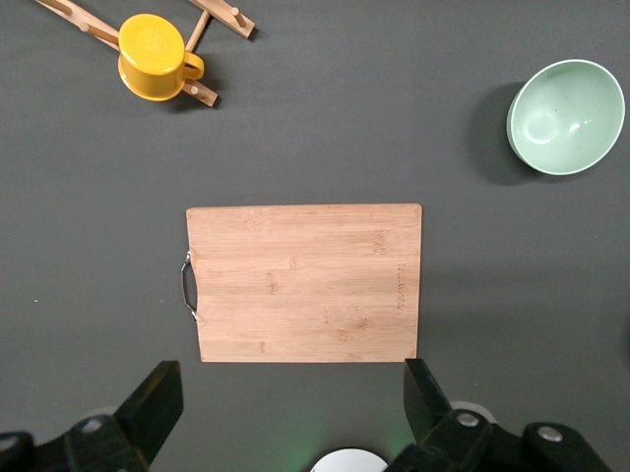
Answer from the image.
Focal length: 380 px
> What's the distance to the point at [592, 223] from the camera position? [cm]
53.5
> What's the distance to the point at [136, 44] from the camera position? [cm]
40.0
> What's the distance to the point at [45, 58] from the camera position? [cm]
51.5
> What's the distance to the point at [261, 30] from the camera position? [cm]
50.1
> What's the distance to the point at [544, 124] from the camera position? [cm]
50.6
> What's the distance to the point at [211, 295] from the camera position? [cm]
56.8
